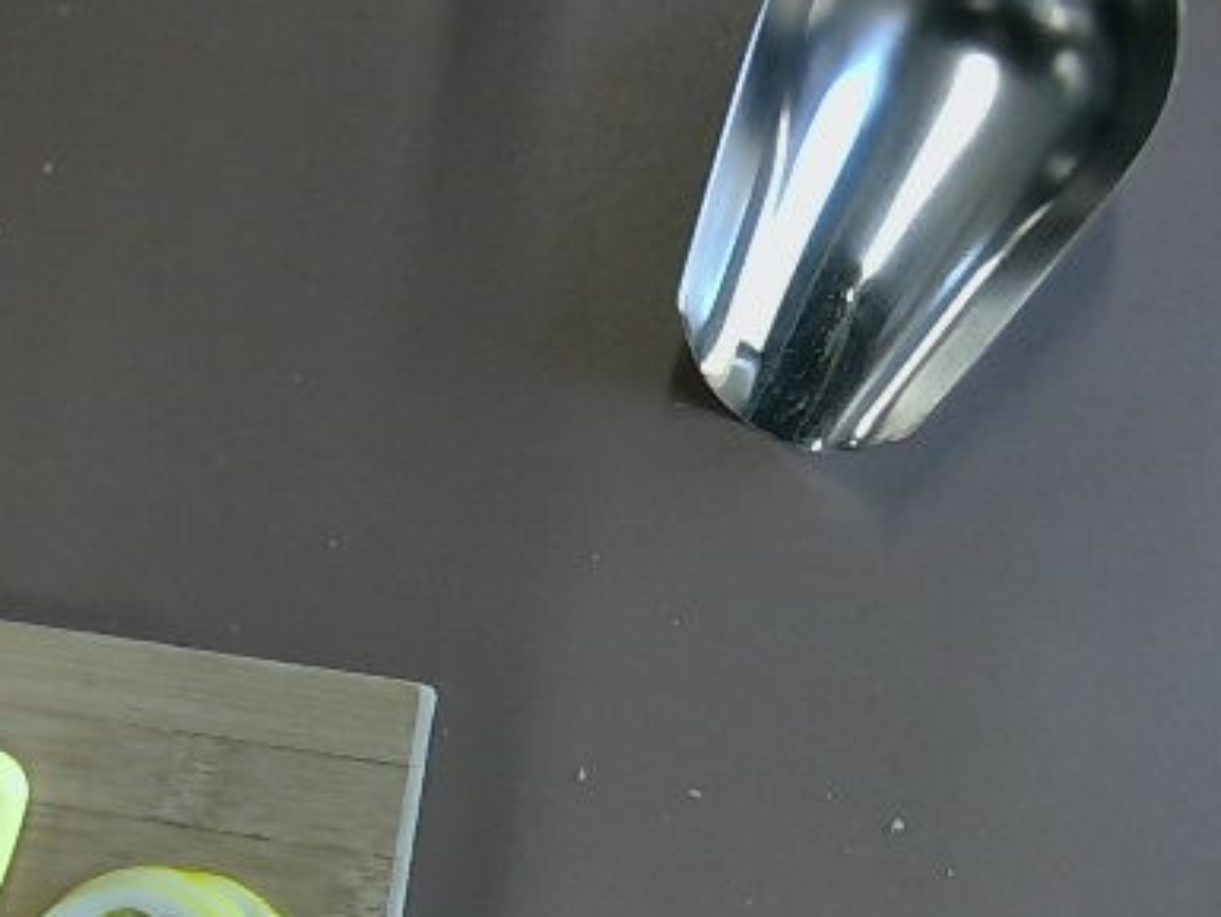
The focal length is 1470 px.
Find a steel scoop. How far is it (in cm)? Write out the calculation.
Location: (962, 55)
Opposite edges: (737, 91), (1092, 210)
Size in the image = sqrt((1092 - 737)^2 + (210 - 91)^2) = 374 px
True size: about 8.9 cm
Distance from the camera = focal length * true size / size in the image = 1470 * 8.9 / 374 = 35.0 cm
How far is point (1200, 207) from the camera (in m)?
0.38
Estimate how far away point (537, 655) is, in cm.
37.2
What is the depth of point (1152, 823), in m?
0.37
